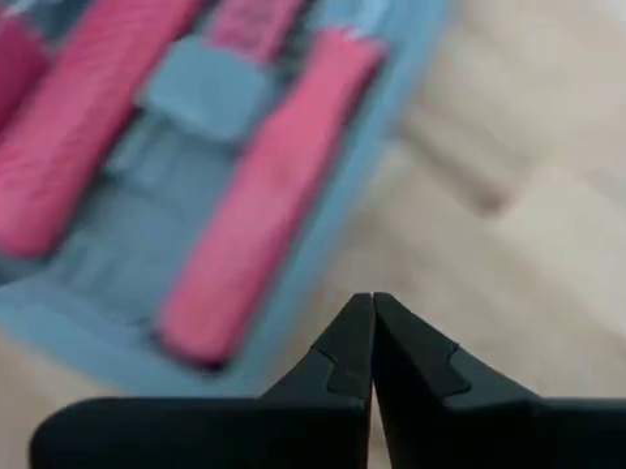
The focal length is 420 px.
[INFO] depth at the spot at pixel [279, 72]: 11.5 centimeters
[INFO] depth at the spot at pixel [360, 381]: 6.2 centimeters
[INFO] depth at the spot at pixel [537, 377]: 11.6 centimeters
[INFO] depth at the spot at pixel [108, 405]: 3.5 centimeters
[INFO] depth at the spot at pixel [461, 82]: 13.5 centimeters
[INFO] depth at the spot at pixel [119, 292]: 11.0 centimeters
